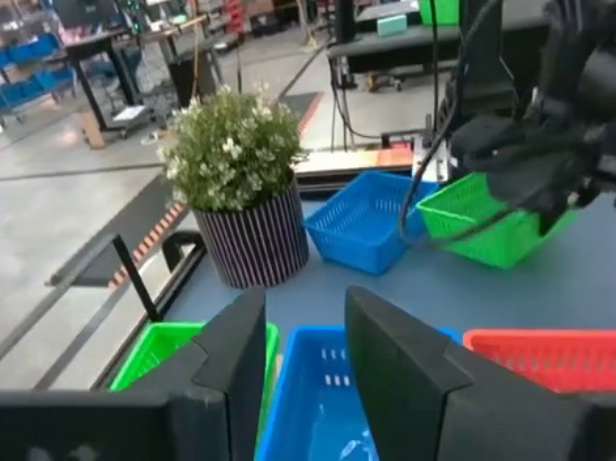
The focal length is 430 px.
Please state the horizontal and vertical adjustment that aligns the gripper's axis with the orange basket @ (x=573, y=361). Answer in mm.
Right 181 millimeters, then down 112 millimeters
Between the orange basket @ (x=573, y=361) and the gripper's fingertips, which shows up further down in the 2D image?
The orange basket @ (x=573, y=361)
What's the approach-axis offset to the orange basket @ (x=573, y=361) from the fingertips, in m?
0.123 meters
